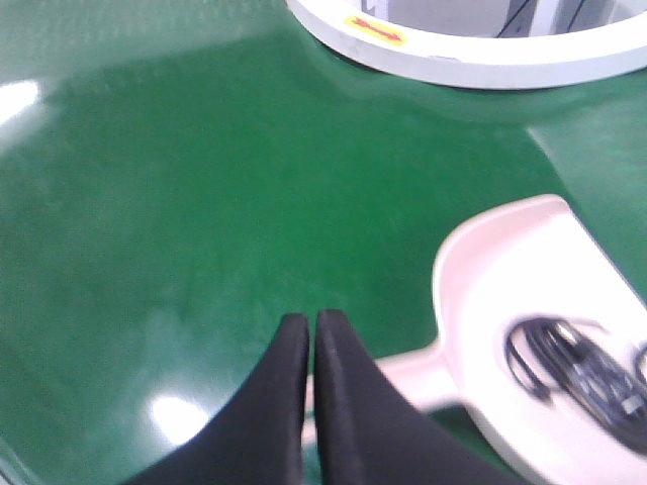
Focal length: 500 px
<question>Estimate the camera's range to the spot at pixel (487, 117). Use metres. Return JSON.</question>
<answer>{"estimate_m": 0.492}</answer>
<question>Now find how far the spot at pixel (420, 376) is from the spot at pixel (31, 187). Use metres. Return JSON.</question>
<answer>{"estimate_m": 0.431}</answer>
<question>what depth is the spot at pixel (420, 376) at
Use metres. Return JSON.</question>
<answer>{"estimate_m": 0.288}</answer>
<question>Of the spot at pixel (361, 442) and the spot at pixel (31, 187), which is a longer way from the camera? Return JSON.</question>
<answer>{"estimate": "spot at pixel (31, 187)"}</answer>
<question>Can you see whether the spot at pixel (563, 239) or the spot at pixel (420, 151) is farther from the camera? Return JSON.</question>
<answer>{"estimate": "spot at pixel (420, 151)"}</answer>
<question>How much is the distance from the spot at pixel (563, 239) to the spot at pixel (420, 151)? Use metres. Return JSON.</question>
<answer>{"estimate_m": 0.149}</answer>
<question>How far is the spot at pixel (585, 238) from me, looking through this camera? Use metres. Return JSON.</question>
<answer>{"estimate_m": 0.398}</answer>
